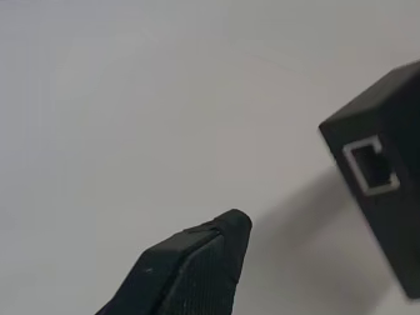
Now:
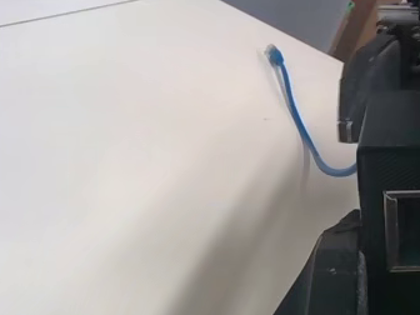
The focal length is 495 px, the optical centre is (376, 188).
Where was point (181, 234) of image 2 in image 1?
out of view
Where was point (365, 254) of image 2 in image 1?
on the gripper
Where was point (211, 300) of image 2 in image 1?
out of view
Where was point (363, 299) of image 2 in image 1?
on the gripper
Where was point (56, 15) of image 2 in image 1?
out of view
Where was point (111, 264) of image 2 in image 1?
hidden
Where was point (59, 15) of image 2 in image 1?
out of view
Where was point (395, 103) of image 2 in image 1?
on the gripper
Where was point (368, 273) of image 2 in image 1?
on the gripper
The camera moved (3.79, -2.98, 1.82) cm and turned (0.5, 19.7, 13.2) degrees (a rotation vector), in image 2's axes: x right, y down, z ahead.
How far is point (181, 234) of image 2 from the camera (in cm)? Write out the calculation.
Match in image 1: out of view, so can't triangulate
Depth ≈ 27.6 cm
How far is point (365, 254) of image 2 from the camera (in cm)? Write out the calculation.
Match in image 1: it moves with the camera, so can't triangulate
Depth ≈ 8.2 cm
